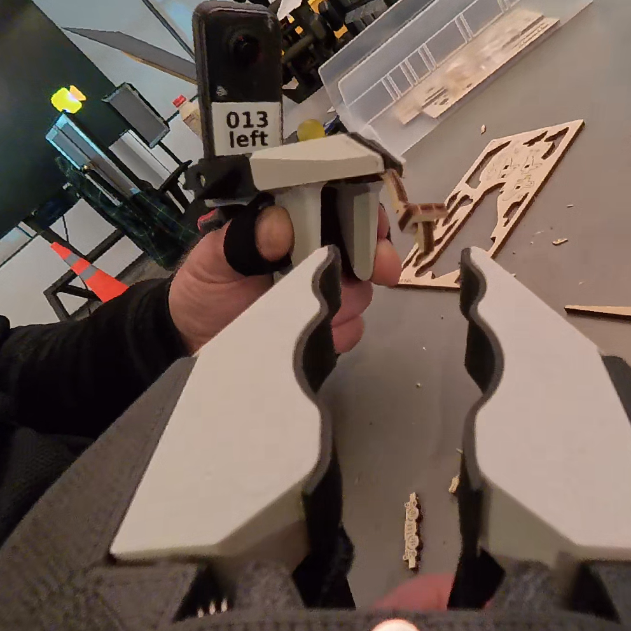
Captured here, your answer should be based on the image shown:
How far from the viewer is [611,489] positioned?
6.4 cm

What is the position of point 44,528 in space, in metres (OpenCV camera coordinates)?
(-0.032, 0.026, 0.072)

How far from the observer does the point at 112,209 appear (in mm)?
2331

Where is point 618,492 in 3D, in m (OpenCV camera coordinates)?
(0.041, 0.024, 0.064)

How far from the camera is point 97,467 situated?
0.079 meters

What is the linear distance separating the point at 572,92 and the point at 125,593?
452mm

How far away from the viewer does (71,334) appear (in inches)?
14.19

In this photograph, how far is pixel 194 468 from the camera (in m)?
0.077

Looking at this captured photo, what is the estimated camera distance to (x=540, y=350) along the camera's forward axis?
0.292ft

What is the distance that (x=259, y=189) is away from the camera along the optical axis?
0.211m

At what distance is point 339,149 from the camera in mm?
181

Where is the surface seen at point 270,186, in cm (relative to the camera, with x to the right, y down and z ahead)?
(-1.5, -5.1, 20.6)

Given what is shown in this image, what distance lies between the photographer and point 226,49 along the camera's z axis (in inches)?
10.93
